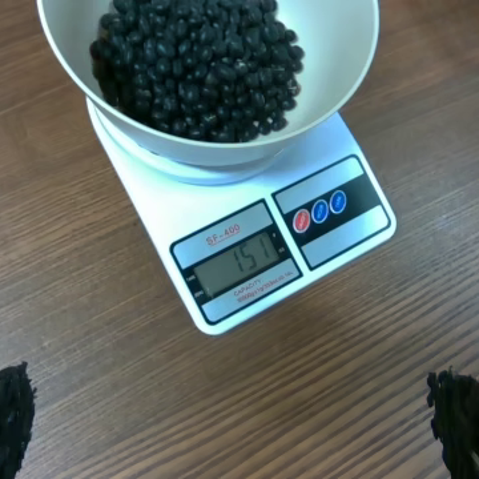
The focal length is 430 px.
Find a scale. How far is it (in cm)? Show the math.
Pixel: (258, 225)
Endpoints: (144, 223), (341, 119)
Span in the image = sqrt((341 - 144)**2 + (223 - 119)**2) = 223 px
True span ~ 14.9 cm
Distance = focal length * true span / span in the image = 430 * 14.9 / 223 = 28.7 cm
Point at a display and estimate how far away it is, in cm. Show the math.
Pixel: (252, 254)
Endpoints: (201, 283), (272, 244)
Span in the image = sqrt((272 - 201)**2 + (283 - 244)**2) = 81 px
True span ~ 5.1 cm
Distance = focal length * true span / span in the image = 430 * 5.1 / 81 = 27.1 cm
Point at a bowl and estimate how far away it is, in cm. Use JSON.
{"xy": [335, 25], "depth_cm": 25.4}
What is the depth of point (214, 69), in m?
0.245
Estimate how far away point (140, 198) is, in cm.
26.4
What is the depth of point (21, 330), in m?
0.259
